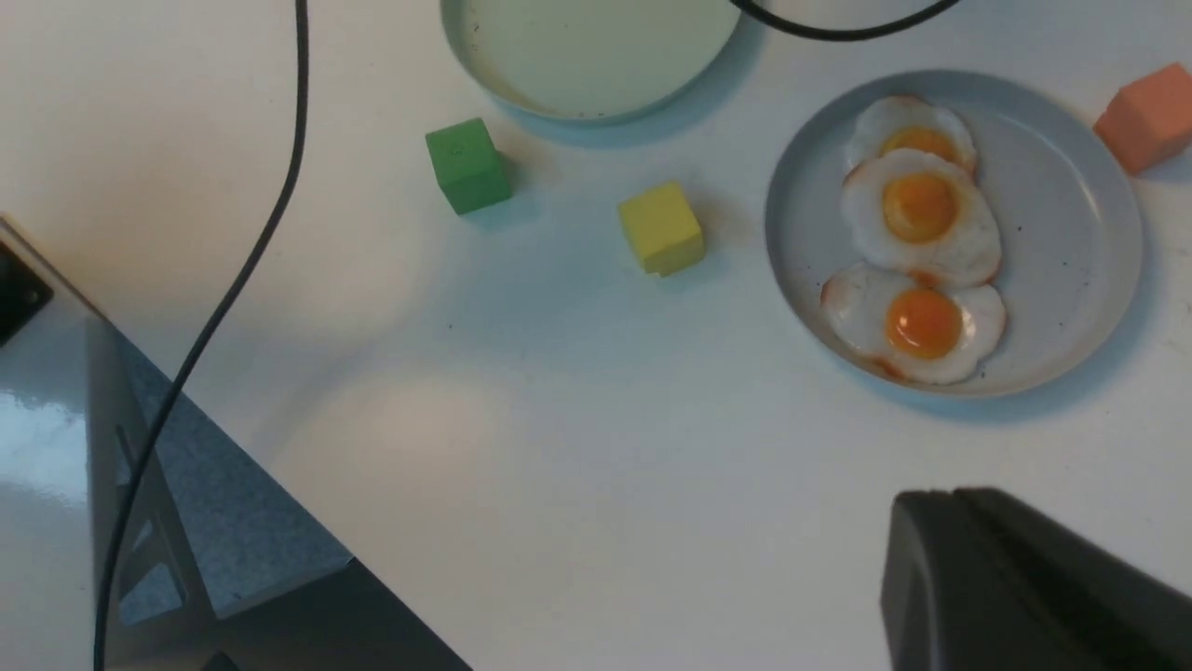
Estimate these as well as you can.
From the image, the width of the green cube is estimated at 3.9 cm.
In camera coordinates, the green cube has a depth of 48.4 cm.
